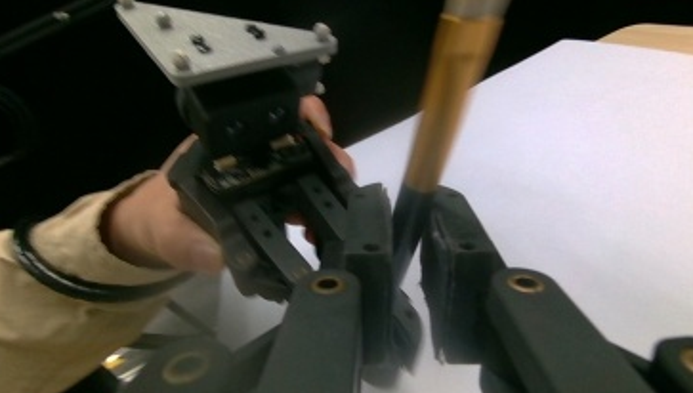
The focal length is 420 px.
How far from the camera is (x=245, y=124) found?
175 mm

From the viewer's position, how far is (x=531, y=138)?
381 millimetres

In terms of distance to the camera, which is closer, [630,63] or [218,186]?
[218,186]

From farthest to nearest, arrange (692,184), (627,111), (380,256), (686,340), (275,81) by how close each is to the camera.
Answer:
(627,111) > (692,184) > (275,81) > (380,256) > (686,340)

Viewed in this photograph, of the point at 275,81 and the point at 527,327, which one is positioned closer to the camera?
the point at 527,327

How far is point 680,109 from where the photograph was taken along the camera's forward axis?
0.322 meters

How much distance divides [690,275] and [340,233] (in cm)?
19.0

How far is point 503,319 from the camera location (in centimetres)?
6.5

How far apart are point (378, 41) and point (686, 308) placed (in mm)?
1064

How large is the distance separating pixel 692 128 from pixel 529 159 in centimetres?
11.7

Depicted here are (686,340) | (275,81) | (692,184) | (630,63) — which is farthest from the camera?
(630,63)

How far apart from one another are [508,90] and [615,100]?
0.132 m

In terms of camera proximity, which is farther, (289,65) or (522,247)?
(522,247)

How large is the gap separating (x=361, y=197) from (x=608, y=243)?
212 millimetres

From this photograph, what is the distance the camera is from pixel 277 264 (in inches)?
6.33

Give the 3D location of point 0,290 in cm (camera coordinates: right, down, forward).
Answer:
(-21.0, 5.8, 26.3)

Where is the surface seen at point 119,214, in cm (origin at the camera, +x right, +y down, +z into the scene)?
(-13.2, 1.1, 24.7)

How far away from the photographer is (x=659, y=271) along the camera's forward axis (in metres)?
0.219

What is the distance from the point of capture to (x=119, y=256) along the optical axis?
0.844 feet

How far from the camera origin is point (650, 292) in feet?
0.696

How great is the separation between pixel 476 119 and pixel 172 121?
90.7 centimetres

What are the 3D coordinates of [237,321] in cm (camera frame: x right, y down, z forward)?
(-8.9, 10.3, 34.5)

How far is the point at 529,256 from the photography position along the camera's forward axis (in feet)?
0.880
